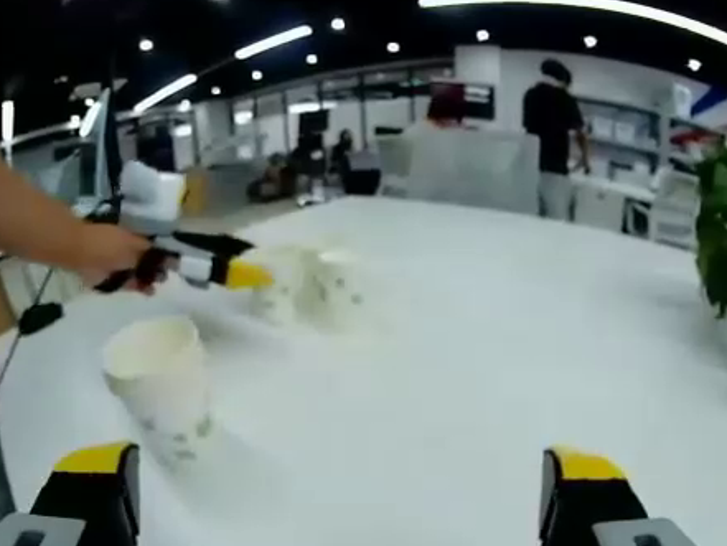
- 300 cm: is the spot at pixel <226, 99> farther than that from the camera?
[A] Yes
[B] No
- [A] Yes
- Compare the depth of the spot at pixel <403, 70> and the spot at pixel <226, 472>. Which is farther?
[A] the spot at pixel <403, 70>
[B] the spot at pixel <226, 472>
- [A] the spot at pixel <403, 70>
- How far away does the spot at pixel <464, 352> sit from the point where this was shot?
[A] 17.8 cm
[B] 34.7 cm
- [B] 34.7 cm
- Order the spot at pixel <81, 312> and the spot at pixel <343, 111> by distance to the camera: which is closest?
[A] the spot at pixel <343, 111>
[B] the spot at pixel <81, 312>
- [B] the spot at pixel <81, 312>
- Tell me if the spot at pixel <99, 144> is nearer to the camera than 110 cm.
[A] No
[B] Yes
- [B] Yes
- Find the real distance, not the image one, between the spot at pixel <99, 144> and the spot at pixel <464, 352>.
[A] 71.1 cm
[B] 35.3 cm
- [A] 71.1 cm
